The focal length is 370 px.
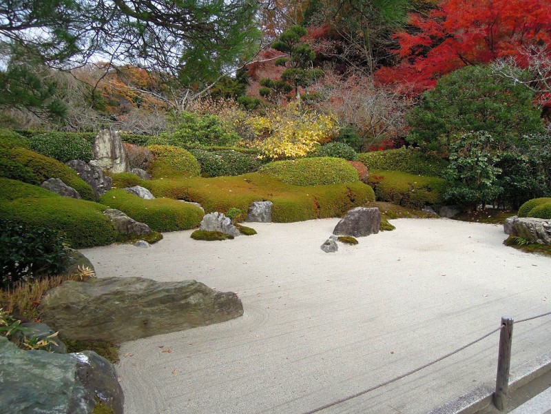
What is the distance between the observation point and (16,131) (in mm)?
9992

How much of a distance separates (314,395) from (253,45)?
130 inches

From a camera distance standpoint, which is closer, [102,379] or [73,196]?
[102,379]

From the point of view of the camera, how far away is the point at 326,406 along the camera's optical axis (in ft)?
5.83

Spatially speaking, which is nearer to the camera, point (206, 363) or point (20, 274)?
point (206, 363)

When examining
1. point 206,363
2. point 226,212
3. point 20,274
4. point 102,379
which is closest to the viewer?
point 102,379

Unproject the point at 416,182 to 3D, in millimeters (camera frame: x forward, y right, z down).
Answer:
(10781, 4091, -710)

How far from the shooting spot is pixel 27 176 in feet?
22.0

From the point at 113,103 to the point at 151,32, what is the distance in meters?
15.9

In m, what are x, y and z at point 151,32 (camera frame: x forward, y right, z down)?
(3.62, -1.21, -1.71)

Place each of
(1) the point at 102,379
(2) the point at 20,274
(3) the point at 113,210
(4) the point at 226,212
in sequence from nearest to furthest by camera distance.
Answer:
(1) the point at 102,379, (2) the point at 20,274, (3) the point at 113,210, (4) the point at 226,212

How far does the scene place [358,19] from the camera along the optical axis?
464 centimetres

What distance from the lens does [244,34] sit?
143 inches

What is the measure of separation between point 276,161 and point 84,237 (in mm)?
6274

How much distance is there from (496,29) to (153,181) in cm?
1207

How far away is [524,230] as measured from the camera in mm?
6484

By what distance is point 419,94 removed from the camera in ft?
48.8

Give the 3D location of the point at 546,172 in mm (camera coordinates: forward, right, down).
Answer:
(9539, 6965, -894)

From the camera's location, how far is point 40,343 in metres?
1.99

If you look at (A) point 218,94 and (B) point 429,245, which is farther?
(A) point 218,94

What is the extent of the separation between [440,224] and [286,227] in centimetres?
394

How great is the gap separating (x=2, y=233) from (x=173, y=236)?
3.58m

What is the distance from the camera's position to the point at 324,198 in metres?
9.48
